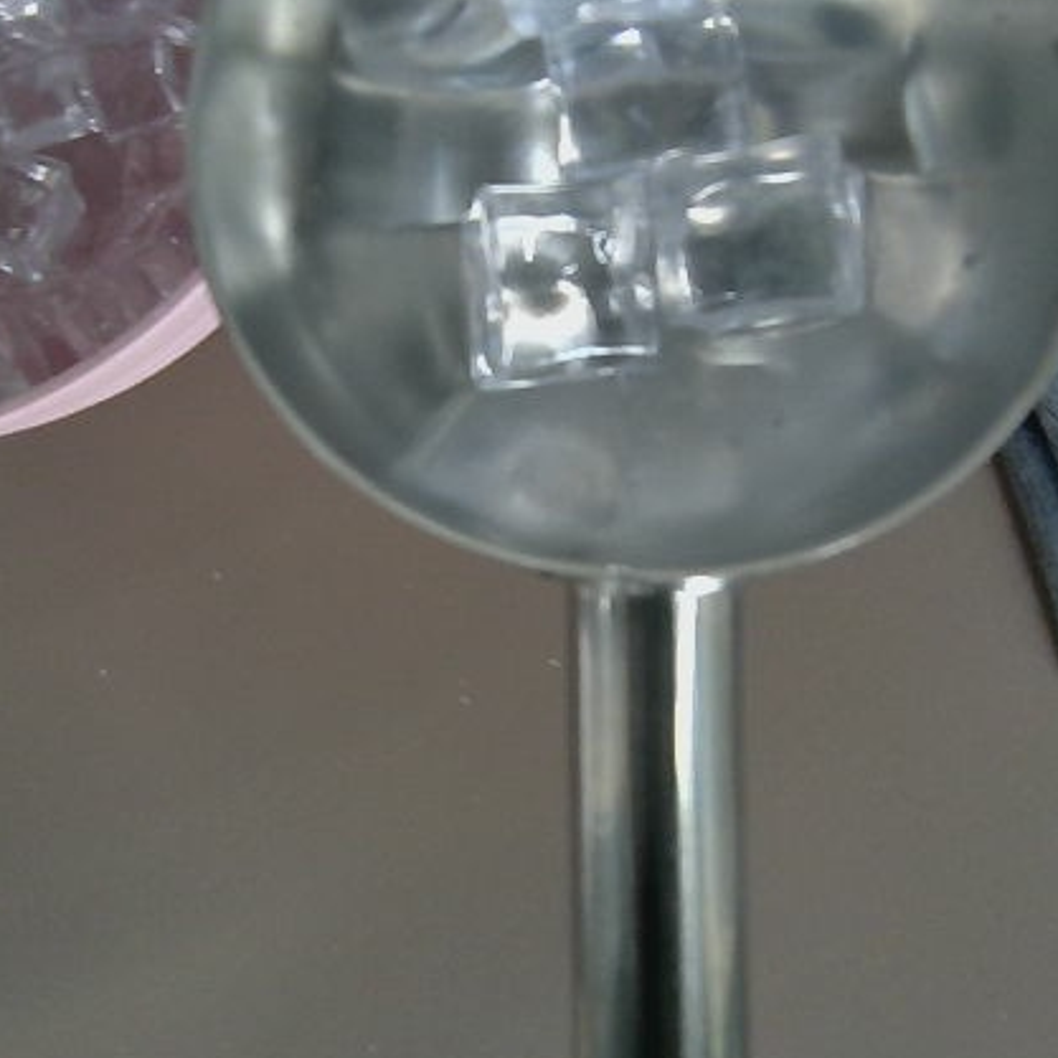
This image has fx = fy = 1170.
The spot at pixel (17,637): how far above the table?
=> 0.000 meters
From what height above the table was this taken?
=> 0.305 meters
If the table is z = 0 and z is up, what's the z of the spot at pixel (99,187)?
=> 0.042 meters
